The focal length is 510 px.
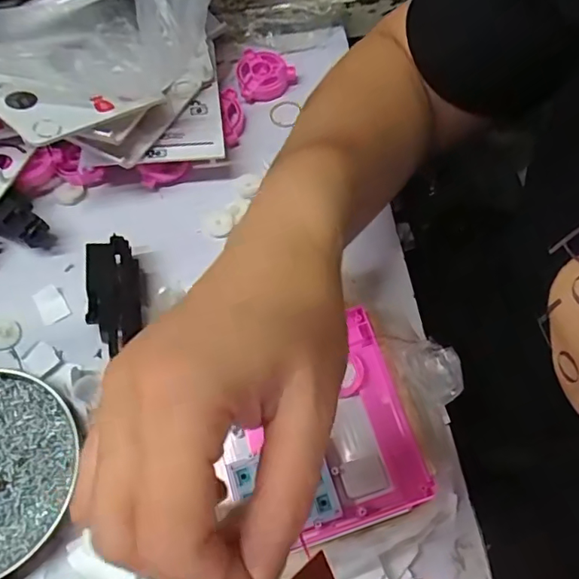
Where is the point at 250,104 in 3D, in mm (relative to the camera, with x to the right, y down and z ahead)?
(-35, -174, 491)

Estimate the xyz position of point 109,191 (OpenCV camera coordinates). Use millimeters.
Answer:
(-156, -85, 463)

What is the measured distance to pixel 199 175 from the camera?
45.8 centimetres

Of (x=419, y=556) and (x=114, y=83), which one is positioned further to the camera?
(x=114, y=83)

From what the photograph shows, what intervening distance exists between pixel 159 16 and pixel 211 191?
0.438 ft

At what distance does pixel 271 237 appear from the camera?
0.628 ft

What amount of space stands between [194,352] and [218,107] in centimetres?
35.7

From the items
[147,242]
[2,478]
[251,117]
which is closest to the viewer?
[2,478]

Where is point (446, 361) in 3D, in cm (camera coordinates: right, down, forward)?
(10.6, 4.8, 33.4)

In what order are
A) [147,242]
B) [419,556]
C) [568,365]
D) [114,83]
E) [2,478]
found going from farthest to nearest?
[147,242] → [114,83] → [2,478] → [419,556] → [568,365]

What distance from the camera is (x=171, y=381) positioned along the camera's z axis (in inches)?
5.62

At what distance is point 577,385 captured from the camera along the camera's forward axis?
0.266 metres

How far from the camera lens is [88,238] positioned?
1.451ft

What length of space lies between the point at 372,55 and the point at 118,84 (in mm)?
195

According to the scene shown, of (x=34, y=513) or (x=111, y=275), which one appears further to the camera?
(x=111, y=275)

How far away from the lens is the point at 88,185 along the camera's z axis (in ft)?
1.516

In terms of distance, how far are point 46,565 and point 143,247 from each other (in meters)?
0.237

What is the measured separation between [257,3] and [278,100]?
0.387ft

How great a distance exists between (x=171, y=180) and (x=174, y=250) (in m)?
0.066

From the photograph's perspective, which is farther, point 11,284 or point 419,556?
point 11,284

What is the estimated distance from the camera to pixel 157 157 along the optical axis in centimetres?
42.8

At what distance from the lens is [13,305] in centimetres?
41.8

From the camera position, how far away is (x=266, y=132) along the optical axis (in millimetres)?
479
